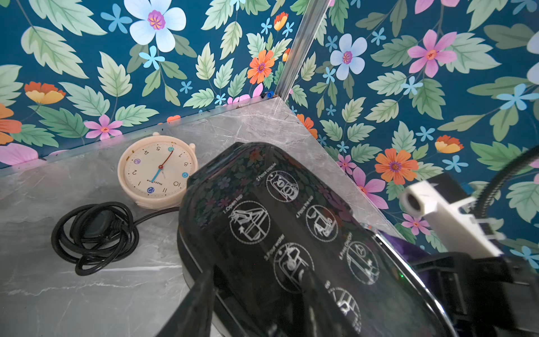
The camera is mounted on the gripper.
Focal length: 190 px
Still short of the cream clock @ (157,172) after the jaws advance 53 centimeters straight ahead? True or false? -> false
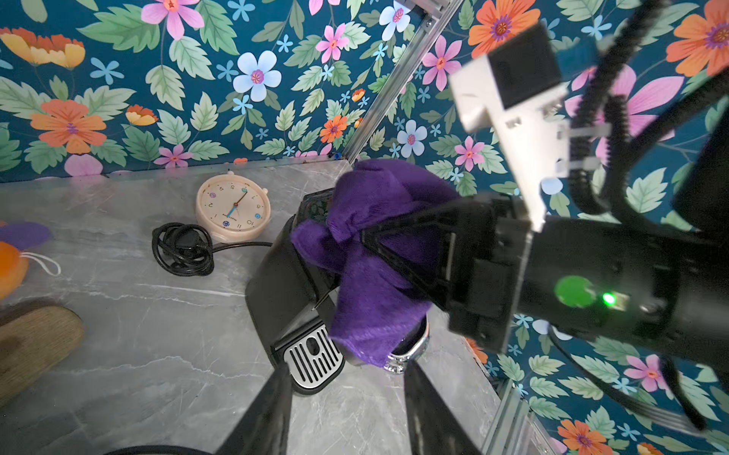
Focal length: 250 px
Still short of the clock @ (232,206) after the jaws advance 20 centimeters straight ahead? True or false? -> true
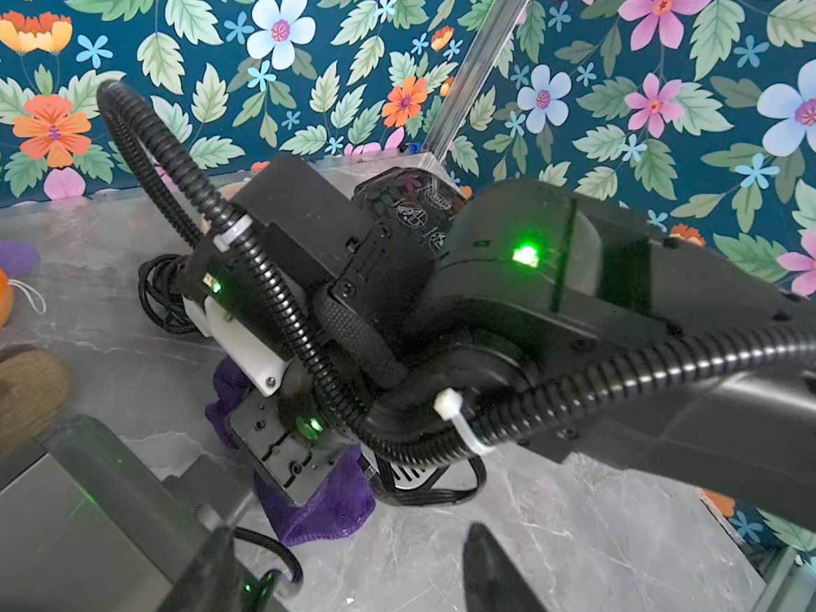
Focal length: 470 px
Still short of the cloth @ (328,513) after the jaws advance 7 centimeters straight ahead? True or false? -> true
